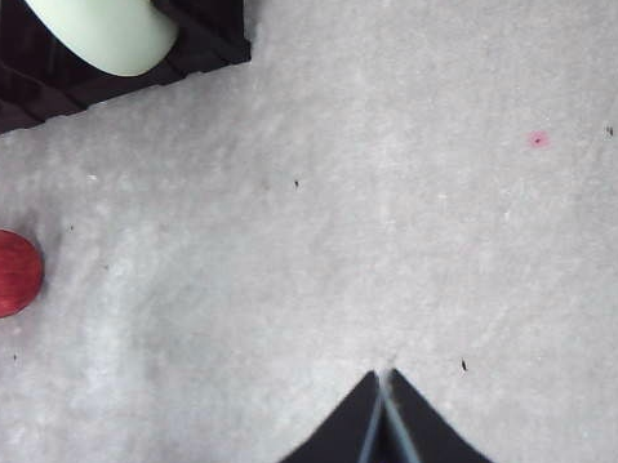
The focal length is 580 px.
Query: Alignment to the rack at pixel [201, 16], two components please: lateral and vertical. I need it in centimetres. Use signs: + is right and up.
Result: -11.7, 9.1
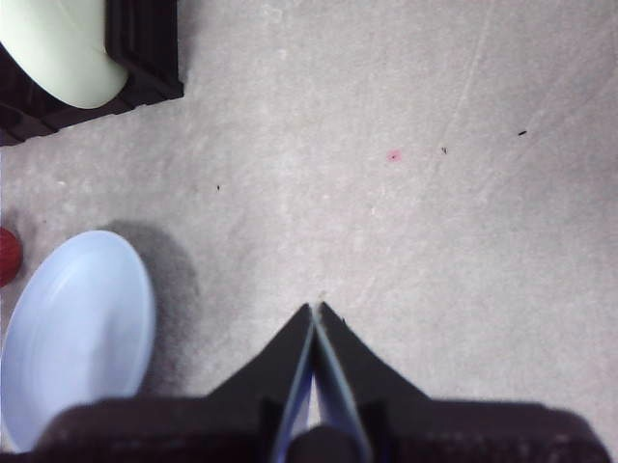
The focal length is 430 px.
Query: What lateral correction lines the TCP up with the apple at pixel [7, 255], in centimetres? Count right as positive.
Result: -31.4
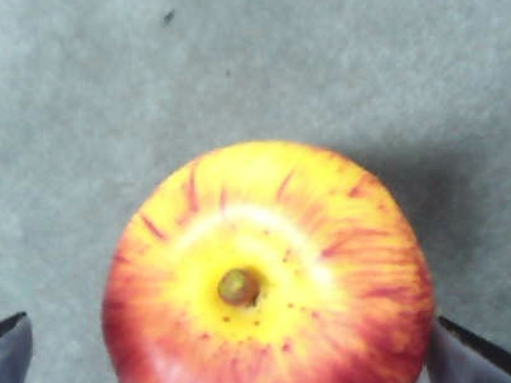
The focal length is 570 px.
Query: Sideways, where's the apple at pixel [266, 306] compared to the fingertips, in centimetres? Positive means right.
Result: 0.6
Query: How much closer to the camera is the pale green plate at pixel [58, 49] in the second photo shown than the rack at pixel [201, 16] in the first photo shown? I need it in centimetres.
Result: 7.0
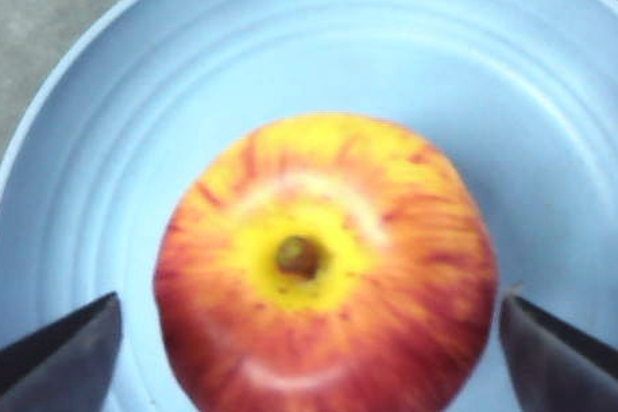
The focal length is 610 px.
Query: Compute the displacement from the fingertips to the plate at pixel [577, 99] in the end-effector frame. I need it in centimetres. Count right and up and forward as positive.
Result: 7.5, 3.4, 5.8
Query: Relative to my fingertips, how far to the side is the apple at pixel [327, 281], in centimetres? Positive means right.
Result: 0.2
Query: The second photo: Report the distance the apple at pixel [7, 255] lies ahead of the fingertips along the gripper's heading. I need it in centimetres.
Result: 29.1
